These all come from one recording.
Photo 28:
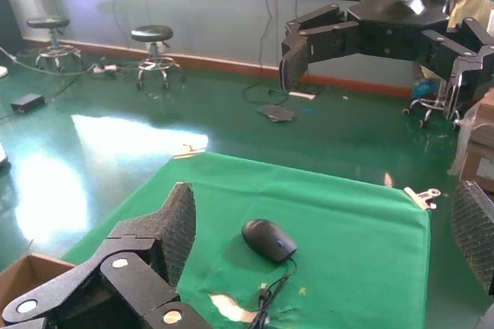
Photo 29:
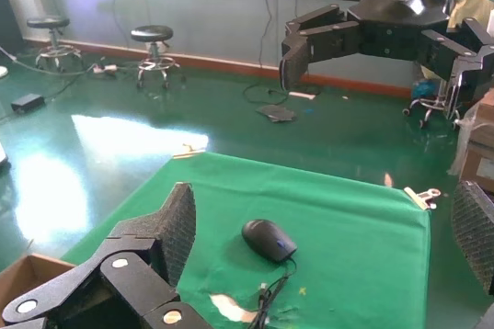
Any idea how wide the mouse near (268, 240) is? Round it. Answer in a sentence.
I'd put it at 6 centimetres.
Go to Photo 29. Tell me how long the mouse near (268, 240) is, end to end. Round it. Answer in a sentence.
It comes to about 10 centimetres.
